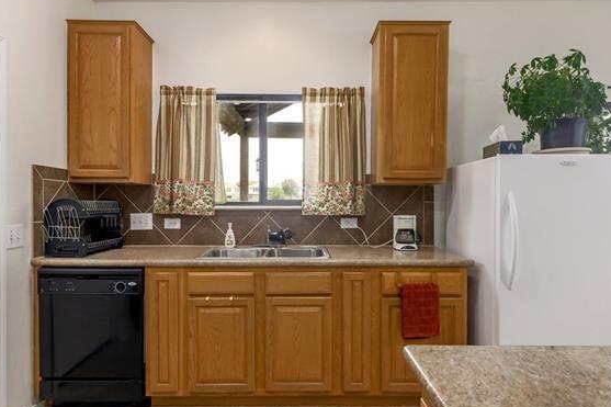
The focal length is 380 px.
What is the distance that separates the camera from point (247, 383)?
235 cm

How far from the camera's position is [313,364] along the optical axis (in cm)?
236

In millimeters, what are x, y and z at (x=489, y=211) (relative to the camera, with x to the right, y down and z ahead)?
(1096, 45, 2262)

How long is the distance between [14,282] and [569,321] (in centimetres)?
320

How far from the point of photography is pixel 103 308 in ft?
7.51

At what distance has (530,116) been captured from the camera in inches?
94.3

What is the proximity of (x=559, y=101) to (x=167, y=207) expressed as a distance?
2749 millimetres

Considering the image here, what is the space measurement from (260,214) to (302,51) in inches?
53.4

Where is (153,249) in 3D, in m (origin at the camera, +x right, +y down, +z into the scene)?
(-1.15, 0.35, 2.83)

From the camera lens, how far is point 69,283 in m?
2.28

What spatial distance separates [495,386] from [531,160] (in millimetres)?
1690

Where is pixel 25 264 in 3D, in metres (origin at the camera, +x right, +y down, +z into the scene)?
(-1.69, 0.37, 2.26)

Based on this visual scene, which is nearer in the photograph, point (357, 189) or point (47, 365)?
point (47, 365)

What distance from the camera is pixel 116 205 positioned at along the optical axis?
283 cm

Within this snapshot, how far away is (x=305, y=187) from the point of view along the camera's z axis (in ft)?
9.73

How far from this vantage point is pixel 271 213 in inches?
119

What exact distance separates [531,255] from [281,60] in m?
2.23

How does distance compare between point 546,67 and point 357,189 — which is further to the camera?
point 357,189

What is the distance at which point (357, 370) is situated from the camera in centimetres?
237

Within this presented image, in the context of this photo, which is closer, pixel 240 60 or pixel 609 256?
pixel 609 256

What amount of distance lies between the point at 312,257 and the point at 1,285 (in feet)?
5.97
